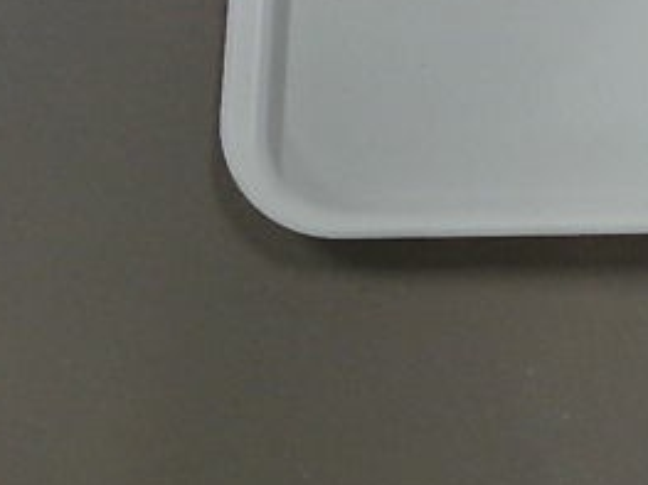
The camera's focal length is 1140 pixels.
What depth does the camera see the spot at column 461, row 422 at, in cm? 29.6 centimeters
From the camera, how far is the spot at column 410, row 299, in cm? 30.5 centimeters
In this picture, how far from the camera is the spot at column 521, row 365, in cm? 29.5 centimeters
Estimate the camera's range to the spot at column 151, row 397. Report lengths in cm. 31.7 centimeters
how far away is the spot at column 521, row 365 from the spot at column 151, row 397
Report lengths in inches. 4.0 inches
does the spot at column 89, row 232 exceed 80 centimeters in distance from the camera nope
